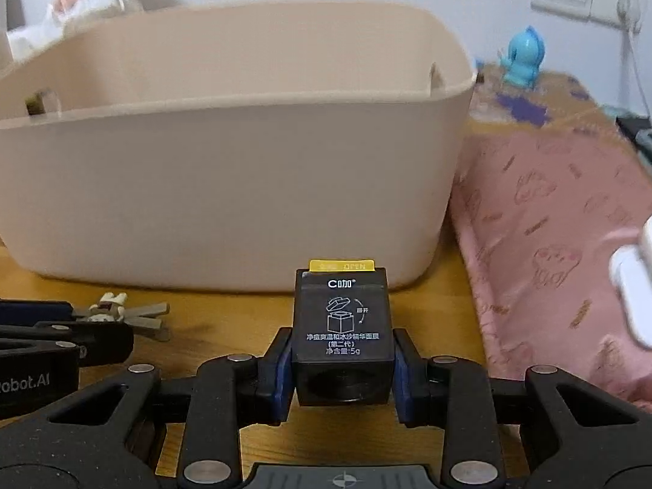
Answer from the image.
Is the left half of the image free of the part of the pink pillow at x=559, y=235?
Yes
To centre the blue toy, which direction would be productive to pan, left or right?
Right
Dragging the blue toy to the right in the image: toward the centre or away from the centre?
Away from the centre
